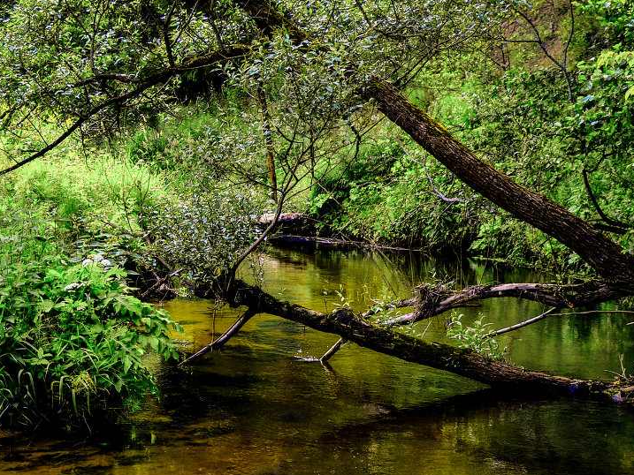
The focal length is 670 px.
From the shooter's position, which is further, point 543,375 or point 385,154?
point 385,154

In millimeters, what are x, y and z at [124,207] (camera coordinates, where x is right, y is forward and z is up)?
(-2677, 9216, 410)

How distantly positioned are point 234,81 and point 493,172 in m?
2.89

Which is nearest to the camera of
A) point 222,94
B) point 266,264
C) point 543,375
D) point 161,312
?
point 161,312

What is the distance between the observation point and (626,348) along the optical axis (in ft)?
30.4

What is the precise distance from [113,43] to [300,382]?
410cm

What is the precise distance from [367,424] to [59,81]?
4.67 meters

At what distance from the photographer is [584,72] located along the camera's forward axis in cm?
818

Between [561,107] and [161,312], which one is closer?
[161,312]

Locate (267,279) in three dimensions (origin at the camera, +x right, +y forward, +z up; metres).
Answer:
(-0.92, 12.40, -0.78)

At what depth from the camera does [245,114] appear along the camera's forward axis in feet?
25.8

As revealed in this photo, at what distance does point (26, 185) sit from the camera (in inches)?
356

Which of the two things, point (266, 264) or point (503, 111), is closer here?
point (503, 111)

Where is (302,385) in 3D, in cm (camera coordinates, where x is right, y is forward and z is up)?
(-16, 733, -162)

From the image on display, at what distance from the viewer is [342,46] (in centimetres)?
683

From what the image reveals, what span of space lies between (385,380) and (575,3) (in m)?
4.89

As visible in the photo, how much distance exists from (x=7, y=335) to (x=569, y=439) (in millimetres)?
5069

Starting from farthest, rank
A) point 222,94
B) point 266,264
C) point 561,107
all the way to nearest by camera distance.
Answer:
point 222,94 > point 266,264 > point 561,107

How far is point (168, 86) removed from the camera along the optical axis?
7.91 metres

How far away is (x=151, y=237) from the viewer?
786 centimetres

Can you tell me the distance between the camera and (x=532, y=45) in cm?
1710

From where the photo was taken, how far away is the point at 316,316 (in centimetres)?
761

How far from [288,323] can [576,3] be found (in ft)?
18.5
